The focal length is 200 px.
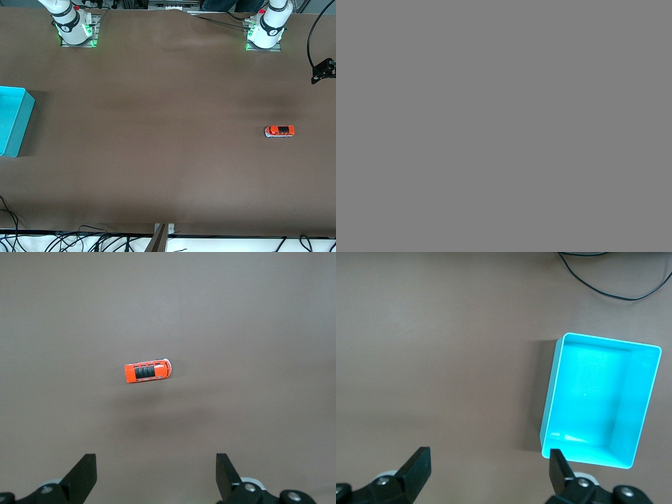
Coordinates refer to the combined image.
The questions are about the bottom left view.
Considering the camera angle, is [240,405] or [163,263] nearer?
[163,263]

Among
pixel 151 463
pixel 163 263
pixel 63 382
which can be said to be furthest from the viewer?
pixel 151 463

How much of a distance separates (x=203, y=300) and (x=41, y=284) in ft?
1.402

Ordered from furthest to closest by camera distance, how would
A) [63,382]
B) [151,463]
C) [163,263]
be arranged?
[151,463], [63,382], [163,263]

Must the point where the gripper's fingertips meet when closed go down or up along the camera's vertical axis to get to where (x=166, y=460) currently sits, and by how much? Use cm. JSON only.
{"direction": "down", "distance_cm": 18.0}

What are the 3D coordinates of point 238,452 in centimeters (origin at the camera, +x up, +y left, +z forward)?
(-22.0, -20.8, 61.5)

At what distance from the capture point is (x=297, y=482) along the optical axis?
63.7 centimetres

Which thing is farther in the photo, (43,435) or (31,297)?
(43,435)

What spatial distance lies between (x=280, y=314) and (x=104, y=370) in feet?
1.671

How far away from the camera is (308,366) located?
57.8 cm

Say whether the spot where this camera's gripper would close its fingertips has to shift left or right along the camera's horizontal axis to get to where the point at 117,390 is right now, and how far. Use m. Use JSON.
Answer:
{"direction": "left", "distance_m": 0.138}

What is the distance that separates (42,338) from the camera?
54.7 centimetres

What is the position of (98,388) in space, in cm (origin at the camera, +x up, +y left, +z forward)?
(-2.2, 20.0, 57.5)

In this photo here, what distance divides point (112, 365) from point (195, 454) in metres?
0.358

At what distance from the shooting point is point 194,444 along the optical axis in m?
0.609

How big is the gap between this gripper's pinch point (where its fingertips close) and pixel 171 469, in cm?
50.0

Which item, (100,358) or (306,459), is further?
(306,459)

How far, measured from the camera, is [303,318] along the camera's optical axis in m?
0.555

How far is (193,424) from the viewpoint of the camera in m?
0.599

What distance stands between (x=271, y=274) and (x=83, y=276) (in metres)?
0.492

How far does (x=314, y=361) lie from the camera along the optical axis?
22.67 inches

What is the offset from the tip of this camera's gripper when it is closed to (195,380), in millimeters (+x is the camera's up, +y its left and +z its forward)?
(62, -84, 413)

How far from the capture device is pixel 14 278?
1.708ft

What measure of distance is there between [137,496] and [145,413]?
0.896 ft

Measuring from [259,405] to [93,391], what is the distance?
479 mm

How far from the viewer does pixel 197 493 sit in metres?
0.637

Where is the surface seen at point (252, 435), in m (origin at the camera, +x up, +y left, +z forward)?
(-0.166, -0.248, 0.608)
